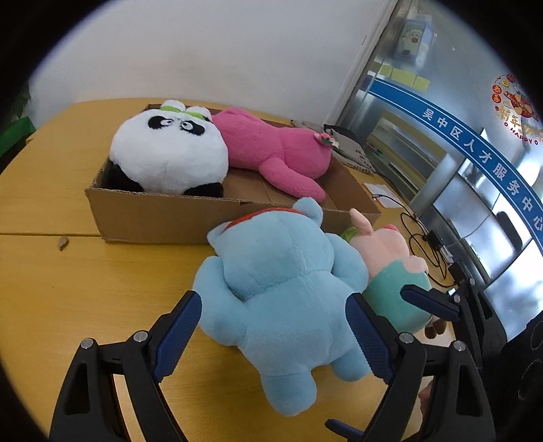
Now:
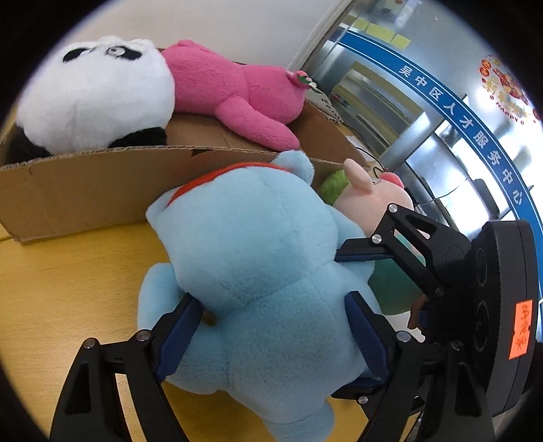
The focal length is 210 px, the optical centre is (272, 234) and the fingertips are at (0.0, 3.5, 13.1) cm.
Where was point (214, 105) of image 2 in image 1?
[257, 164]
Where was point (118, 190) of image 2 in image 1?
[192, 222]
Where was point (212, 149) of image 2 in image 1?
[254, 204]
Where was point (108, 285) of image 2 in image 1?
[173, 279]
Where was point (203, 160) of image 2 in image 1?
[247, 207]
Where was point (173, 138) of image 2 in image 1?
[228, 189]
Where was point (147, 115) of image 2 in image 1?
[210, 174]
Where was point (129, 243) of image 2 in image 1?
[191, 255]
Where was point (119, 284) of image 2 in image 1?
[181, 279]
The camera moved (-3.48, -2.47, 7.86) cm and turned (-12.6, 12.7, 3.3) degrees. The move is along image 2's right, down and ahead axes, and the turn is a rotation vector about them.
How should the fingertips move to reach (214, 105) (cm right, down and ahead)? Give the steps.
Same point in image 1: (257, 164)
Lens distortion: too large to triangulate
Depth by eye ≈ 25.4 cm
Right of the camera ≈ -8.4 cm
Down from the camera ≈ -18.6 cm
From the fingertips = (right, down, depth) - fingertips = (-8.4, -18.6, 25.4) - (0.0, 3.5, 13.1) = (-8.4, -22.1, 12.3) cm
Would the fingertips close on that exact spot? no
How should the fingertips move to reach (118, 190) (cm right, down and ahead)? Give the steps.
Same point in image 1: (192, 222)
Lens distortion: too large to triangulate
Depth by eye ≈ 11.6 cm
Right of the camera ≈ -10.8 cm
Down from the camera ≈ -3.1 cm
From the fingertips = (right, down, depth) - fingertips = (-10.8, -3.1, 11.6) - (0.0, 3.5, 13.1) = (-10.8, -6.6, -1.5) cm
Would the fingertips close on that exact spot? no
